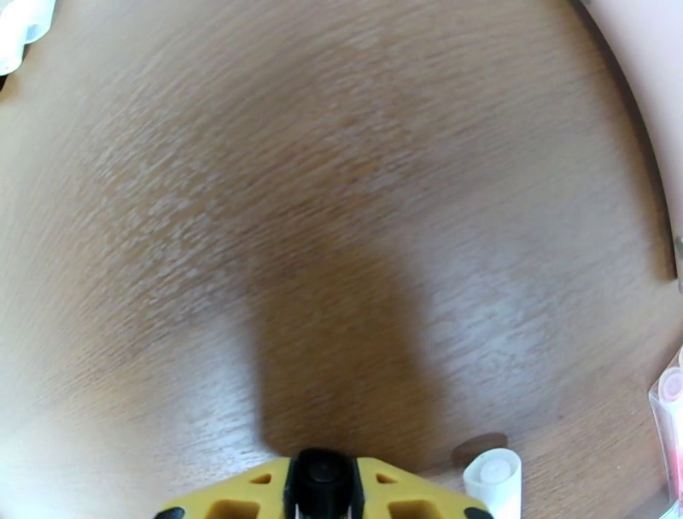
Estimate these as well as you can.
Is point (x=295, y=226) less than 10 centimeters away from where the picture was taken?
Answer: yes
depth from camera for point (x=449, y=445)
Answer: Around 8.9 centimeters.
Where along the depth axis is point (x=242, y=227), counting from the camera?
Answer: Close to 7.9 centimeters.
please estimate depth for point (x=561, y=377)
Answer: I'd say 8.2 centimeters.
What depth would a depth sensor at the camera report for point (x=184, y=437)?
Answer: Depth: 9.7 centimeters.
